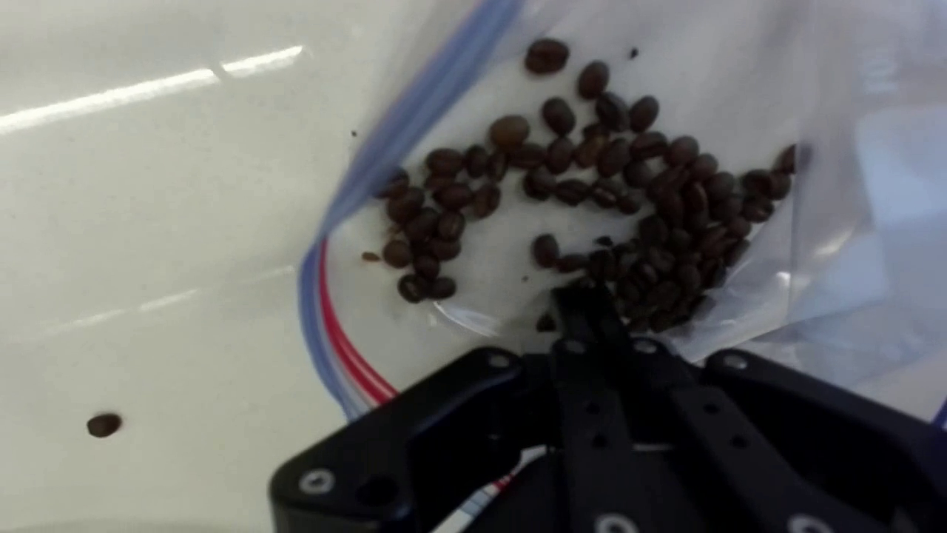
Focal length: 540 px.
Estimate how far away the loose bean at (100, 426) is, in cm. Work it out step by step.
Physical span ≈ 1.1 cm
Endpoints: (88, 432), (121, 416)
Apparent span = √((121 - 88)² + (432 - 416)²) = 37 px
Distance from the camera = focal length · physical span / apparent span = 540 · 1.1 / 37 = 16.1 cm
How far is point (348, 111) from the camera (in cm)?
13.5
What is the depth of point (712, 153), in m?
0.161
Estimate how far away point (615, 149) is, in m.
0.152
